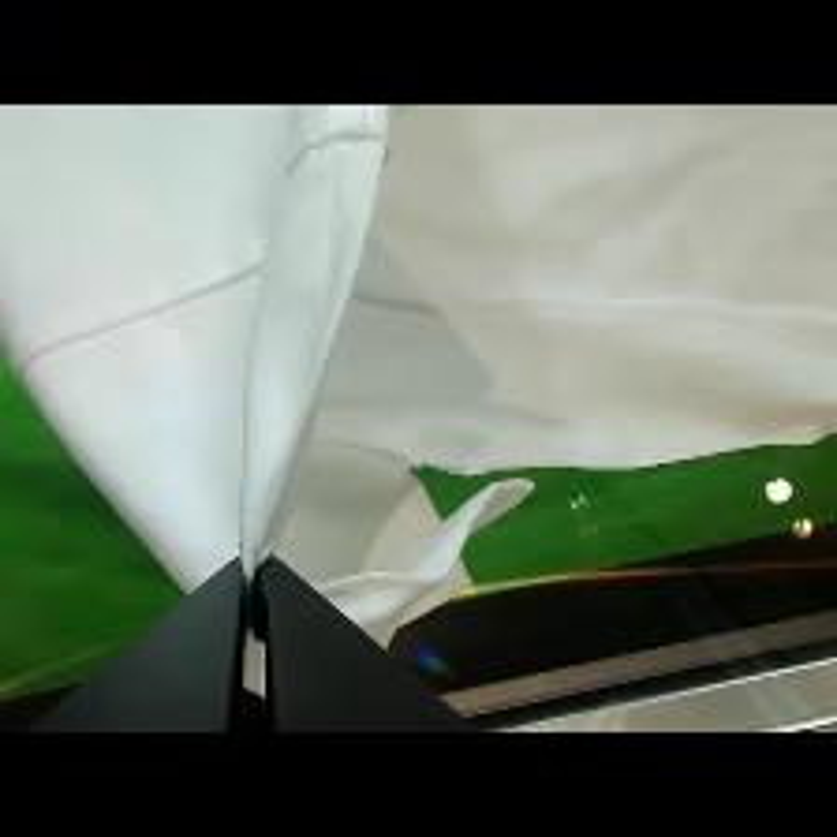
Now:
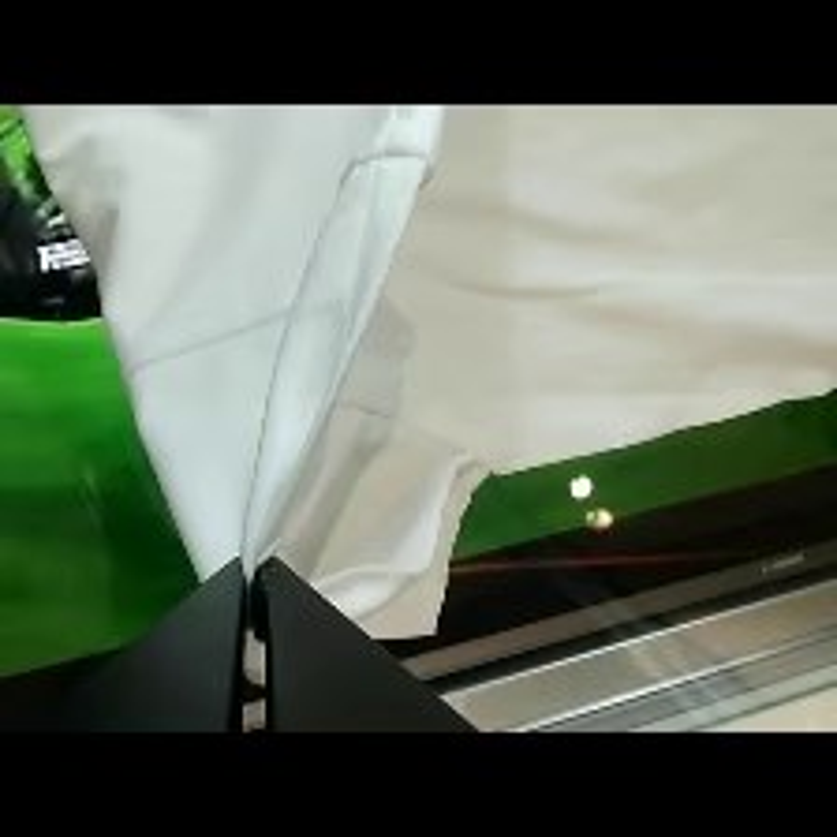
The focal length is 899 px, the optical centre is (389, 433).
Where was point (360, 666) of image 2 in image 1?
on the gripper
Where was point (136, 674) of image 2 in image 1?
on the gripper
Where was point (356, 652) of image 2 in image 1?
on the gripper
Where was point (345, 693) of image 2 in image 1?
on the gripper
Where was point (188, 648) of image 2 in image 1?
on the gripper
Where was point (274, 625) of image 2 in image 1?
on the gripper
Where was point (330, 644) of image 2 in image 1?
on the gripper
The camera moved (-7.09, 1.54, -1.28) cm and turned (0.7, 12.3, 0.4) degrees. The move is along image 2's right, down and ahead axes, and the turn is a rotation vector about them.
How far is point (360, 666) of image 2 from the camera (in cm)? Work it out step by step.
In image 1: it moves with the camera, so can't triangulate
Depth by eye ≈ 11.5 cm
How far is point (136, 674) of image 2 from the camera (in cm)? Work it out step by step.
In image 1: it moves with the camera, so can't triangulate
Depth by eye ≈ 11.2 cm
